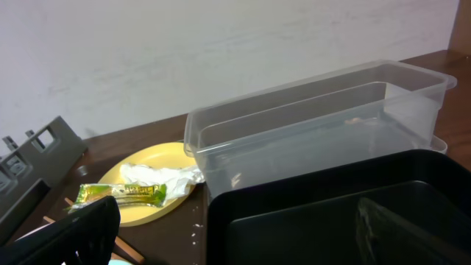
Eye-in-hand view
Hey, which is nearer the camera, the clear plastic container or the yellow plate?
The clear plastic container.

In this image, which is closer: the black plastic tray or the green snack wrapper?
The black plastic tray.

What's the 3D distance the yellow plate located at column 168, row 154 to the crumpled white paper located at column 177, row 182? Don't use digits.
Thirteen centimetres.

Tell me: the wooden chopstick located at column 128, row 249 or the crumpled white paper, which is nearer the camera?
The wooden chopstick.

